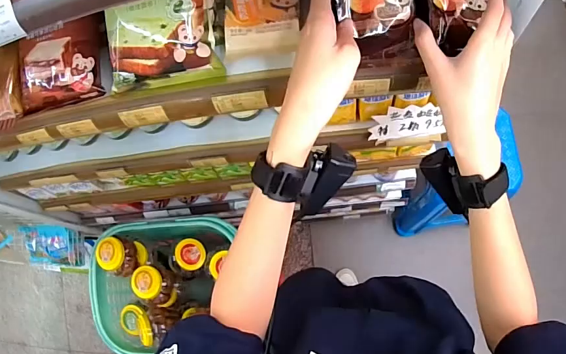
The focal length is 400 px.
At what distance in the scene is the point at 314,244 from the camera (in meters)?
1.523

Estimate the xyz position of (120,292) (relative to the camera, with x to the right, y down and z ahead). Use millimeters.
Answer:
(-432, 291, 956)

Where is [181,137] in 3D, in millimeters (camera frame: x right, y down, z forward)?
(-158, -58, 605)

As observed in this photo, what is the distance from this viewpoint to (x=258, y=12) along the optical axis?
1.282 ft

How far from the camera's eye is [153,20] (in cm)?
37.2

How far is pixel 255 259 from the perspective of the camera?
38.1 cm

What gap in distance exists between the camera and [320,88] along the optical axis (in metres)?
0.328

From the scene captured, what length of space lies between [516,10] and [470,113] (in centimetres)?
13.7

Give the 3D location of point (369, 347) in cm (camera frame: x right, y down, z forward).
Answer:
(7.3, 15.5, 33.7)

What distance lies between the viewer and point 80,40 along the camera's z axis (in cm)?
40.3

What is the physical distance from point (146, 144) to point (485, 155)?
0.485 metres

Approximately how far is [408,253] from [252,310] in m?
1.240

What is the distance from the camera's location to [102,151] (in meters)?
0.621

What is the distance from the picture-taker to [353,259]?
1471 millimetres

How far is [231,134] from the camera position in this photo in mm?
592

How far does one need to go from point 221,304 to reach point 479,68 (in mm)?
337
